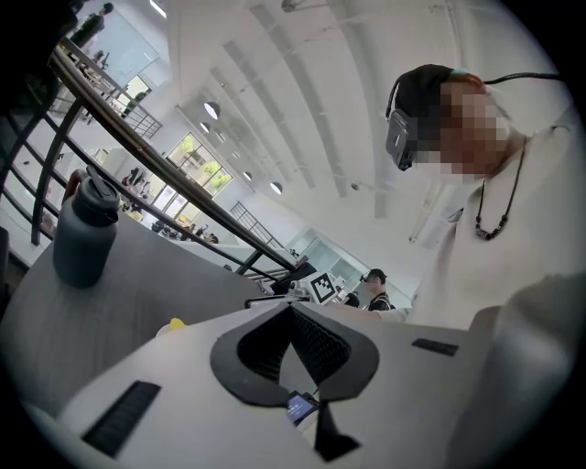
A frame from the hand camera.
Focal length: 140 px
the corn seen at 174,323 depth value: 26 cm
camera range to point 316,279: 29 cm
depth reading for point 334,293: 29 cm
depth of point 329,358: 6 cm
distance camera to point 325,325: 7 cm
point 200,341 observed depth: 5 cm
